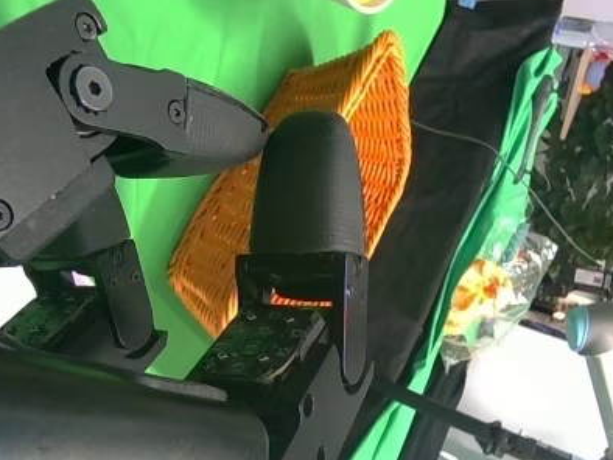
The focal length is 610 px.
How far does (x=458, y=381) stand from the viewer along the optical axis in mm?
1330

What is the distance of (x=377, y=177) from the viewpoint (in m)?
0.616

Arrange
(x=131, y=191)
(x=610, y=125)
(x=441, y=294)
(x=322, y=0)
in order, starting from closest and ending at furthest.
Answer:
1. (x=131, y=191)
2. (x=322, y=0)
3. (x=441, y=294)
4. (x=610, y=125)

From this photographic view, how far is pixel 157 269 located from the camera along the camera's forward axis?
431 millimetres

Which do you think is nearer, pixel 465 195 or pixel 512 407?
pixel 465 195

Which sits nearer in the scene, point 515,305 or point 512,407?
point 515,305

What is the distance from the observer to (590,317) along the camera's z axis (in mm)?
1555

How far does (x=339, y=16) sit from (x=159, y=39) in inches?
10.05

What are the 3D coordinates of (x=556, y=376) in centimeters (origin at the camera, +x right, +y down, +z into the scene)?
(78.3, 46.3, 189.4)

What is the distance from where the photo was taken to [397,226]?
1.087 m

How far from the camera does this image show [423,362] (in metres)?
0.978

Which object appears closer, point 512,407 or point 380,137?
point 380,137

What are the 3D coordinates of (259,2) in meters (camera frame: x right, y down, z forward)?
(-0.035, -0.166, 0.457)

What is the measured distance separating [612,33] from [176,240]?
3.655ft

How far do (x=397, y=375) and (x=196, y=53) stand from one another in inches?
26.64

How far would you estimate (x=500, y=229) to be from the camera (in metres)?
1.107

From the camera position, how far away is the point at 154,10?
1.190 ft

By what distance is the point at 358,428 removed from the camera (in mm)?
901

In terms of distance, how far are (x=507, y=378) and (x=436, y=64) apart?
1.115m

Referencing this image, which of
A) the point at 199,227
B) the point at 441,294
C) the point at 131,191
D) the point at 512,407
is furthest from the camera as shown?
the point at 512,407

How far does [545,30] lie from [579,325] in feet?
2.510

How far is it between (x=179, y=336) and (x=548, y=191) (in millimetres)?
4433

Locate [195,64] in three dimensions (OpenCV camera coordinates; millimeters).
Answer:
(-74, -110, 409)
